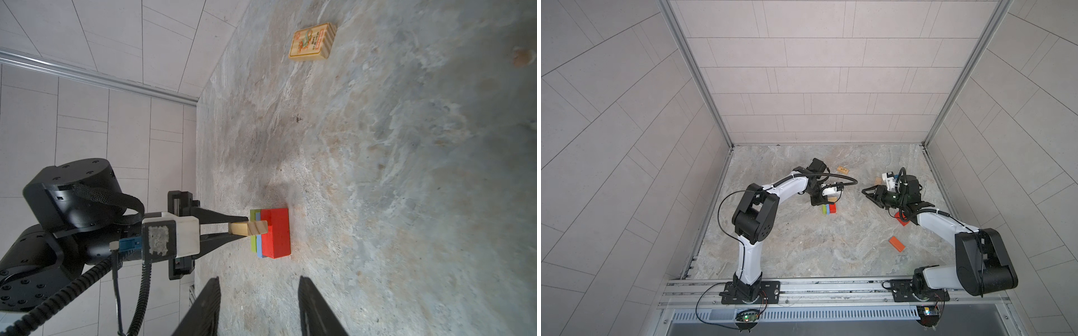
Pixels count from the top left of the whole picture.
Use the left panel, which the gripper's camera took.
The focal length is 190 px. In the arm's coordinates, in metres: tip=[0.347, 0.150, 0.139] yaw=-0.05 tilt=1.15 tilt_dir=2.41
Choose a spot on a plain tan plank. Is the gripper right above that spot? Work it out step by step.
Plain tan plank: at (249, 227)
Going straight down, the gripper lands at: (385, 257)
Gap right in the image ≈ -0.123 m
Gap up in the image ≈ 0.017 m
Image right, in the arm's axes = (cos(yaw), sin(yaw)) = (cos(-0.05), sin(-0.05)) = (0.999, -0.050)
Image up, in the arm's axes = (-sin(yaw), cos(yaw)) = (0.050, 0.999)
Move = gap right × image right + gap up × image up = -0.123 × (0.999, -0.050) + 0.017 × (0.050, 0.999) = (-0.122, 0.023) m
New position = tip + move = (0.347, 0.150) + (-0.122, 0.023) = (0.225, 0.173) m
Distance to move = √((-0.122)² + 0.023²) = 0.124 m
Lined up (within 0.02 m)? 0.124 ≥ 0.02, so no
